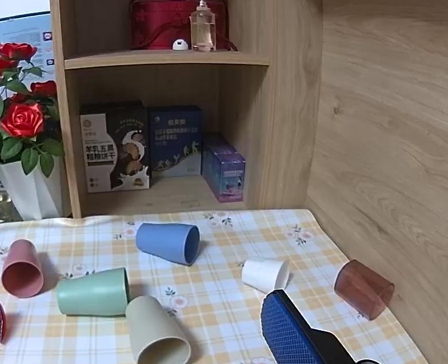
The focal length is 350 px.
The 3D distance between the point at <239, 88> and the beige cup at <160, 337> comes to 67.4 centimeters.
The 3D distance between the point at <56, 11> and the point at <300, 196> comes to 67.8 centimeters.
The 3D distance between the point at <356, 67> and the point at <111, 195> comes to 68.4 centimeters.
